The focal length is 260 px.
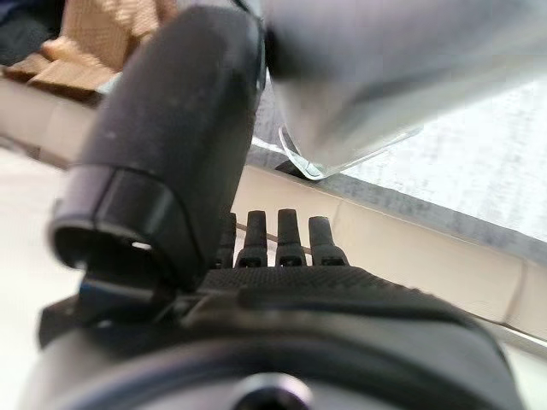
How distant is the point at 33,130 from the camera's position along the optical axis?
1.103ft

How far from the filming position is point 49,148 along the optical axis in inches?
13.08
